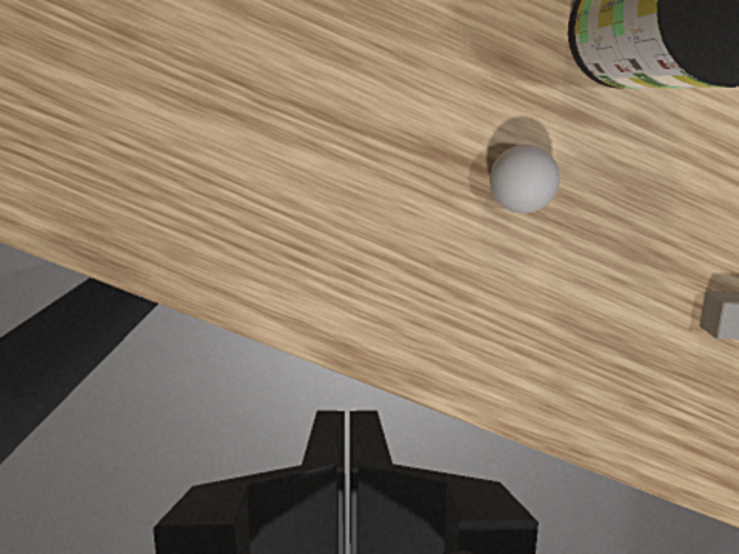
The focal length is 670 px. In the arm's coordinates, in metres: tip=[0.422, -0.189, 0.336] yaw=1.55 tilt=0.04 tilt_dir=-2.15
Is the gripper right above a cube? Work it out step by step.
Cube: at (730, 316)
Spot straight below the gripper: (361, 219)
Gap right in the picture ≈ 0.226 m
Gap up in the picture ≈ -0.055 m
Picture right, in the arm's axes = (cos(yaw), sin(yaw)) = (cos(1.55), sin(1.55)) = (0.021, 1.000)
Picture up, in the arm's axes = (-sin(yaw), cos(yaw)) = (-1.000, 0.021)
Move = gap right * picture right + gap up * picture up = 0.226 * (0.021, 1.000) + (-0.055) * (-1.000, 0.021) = (0.060, 0.225) m
New position = tip + move = (0.422, -0.189) + (0.060, 0.225) = (0.482, 0.036) m
Distance to move = sqrt(0.060^2 + 0.225^2) = 0.233 m
Lined up (within 0.02 m)? 0.233 >= 0.02, so no
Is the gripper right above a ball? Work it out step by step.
Ball: at (524, 179)
Spot straight below the gripper: (361, 219)
Gap right in the picture ≈ 0.091 m
Gap up in the picture ≈ 0.030 m
Picture right, in the arm's axes = (cos(yaw), sin(yaw)) = (cos(1.55), sin(1.55)) = (0.021, 1.000)
Picture up, in the arm's axes = (-sin(yaw), cos(yaw)) = (-1.000, 0.021)
Move = gap right * picture right + gap up * picture up = 0.091 * (0.021, 1.000) + 0.030 * (-1.000, 0.021) = (-0.028, 0.092) m
New position = tip + move = (0.422, -0.189) + (-0.028, 0.092) = (0.394, -0.097) m
Distance to move = sqrt((-0.028)^2 + 0.092^2) = 0.096 m
Lined up (within 0.02 m)? 0.096 >= 0.02, so no
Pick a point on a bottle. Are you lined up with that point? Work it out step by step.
Bottle: at (705, 40)
Spot straight below the gripper: (361, 219)
Gap right in the picture ≈ 0.129 m
Gap up in the picture ≈ 0.095 m
Picture right, in the arm's axes = (cos(yaw), sin(yaw)) = (cos(1.55), sin(1.55)) = (0.021, 1.000)
Picture up, in the arm's axes = (-sin(yaw), cos(yaw)) = (-1.000, 0.021)
Move = gap right * picture right + gap up * picture up = 0.129 * (0.021, 1.000) + 0.095 * (-1.000, 0.021) = (-0.092, 0.131) m
New position = tip + move = (0.422, -0.189) + (-0.092, 0.131) = (0.330, -0.058) m
Distance to move = sqrt((-0.092)^2 + 0.131^2) = 0.160 m
Lined up (within 0.02 m)? 0.160 >= 0.02, so no
